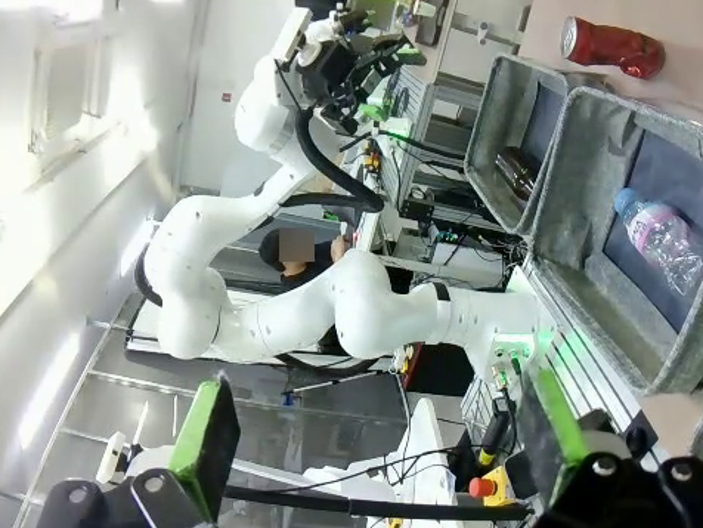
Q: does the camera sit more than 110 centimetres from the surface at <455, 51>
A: Yes
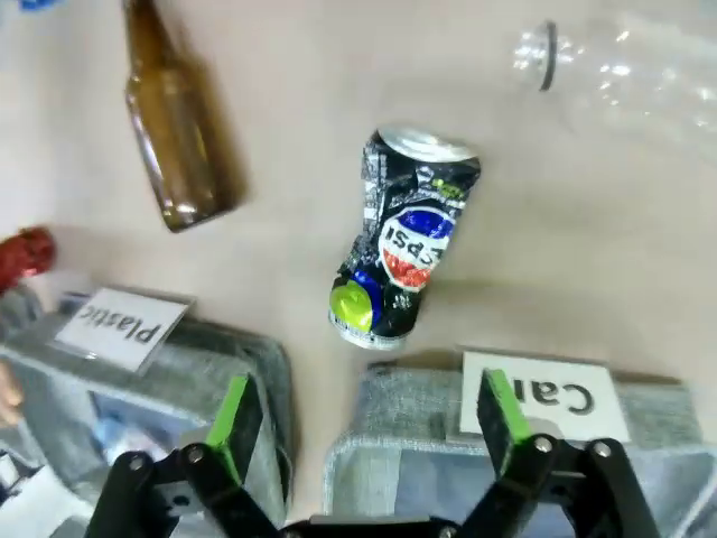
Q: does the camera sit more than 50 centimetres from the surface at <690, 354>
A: No
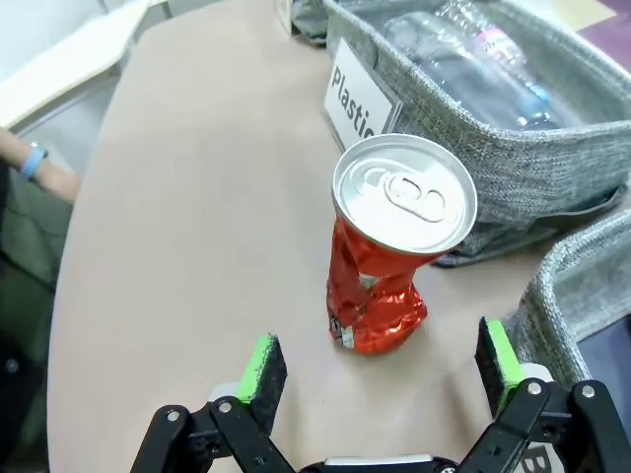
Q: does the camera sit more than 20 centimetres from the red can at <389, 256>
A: No
